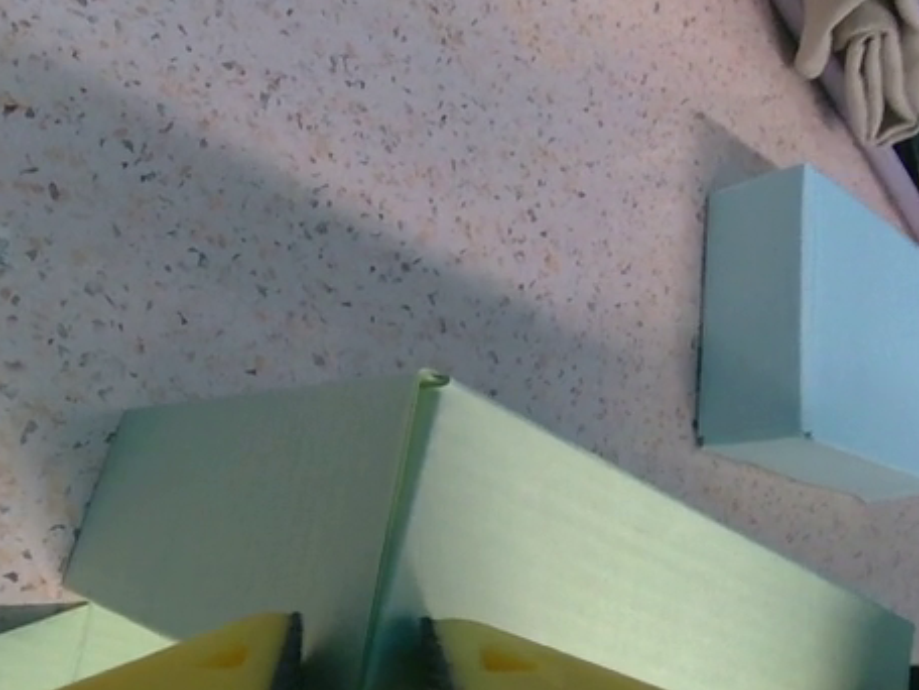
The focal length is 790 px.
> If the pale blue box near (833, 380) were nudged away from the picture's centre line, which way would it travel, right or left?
Right.
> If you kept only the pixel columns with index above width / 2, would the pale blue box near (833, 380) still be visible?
Yes.
